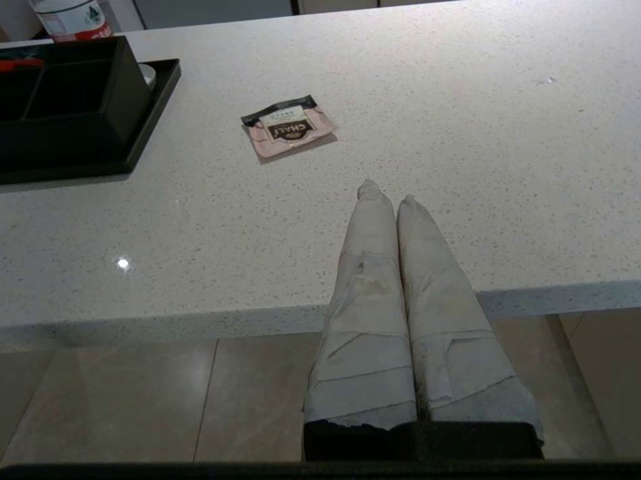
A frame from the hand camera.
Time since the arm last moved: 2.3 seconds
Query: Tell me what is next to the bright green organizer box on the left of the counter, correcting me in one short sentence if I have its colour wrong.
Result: The organizer box on the left is black, not bright green.
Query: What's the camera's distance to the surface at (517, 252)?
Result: Around 13.3 inches
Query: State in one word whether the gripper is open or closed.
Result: Closed
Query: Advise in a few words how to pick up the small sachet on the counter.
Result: Pinch it gently by the edges.
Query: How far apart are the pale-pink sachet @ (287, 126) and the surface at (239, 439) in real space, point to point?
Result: Around 38.2 inches
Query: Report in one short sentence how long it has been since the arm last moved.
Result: The arm last moved 2.3 seconds ago.
